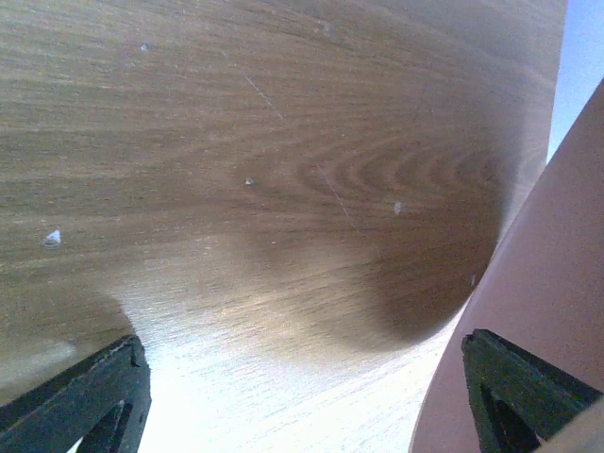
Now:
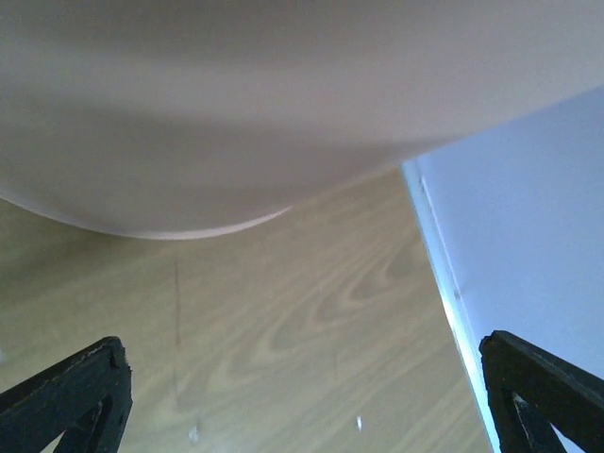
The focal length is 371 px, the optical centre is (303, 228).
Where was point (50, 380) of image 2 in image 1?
on the gripper
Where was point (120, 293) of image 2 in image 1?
[402, 45]
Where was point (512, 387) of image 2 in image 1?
on the gripper
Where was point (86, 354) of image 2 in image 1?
on the gripper
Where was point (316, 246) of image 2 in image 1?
[502, 111]
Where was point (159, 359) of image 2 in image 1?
[403, 124]
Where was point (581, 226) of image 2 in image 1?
out of view
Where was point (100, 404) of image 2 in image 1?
on the gripper
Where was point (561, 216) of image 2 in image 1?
out of view
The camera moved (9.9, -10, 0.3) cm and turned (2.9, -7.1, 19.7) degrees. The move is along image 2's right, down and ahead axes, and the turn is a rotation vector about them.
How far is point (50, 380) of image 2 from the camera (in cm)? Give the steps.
In image 1: it moves with the camera, so can't triangulate
Estimated depth ~ 7.4 cm
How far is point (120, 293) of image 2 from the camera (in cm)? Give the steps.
In image 1: (402, 45)
Lens distortion: small
Corrected for the turn = (402, 45) rotated by (-2.9, 7.1, -19.7) degrees = (383, 32)
Shift in x = 383 - 120 = 263 px
Pixels from centre = 383 - 303 = 80 px
Depth = (focal length * move right - pixels from centre * move ahead) / shift = (371 * 9.9 - 80 * 0.3) / 263 = (3672.9 - 24) / 263 = 3648.9 / 263 = 13.9 cm
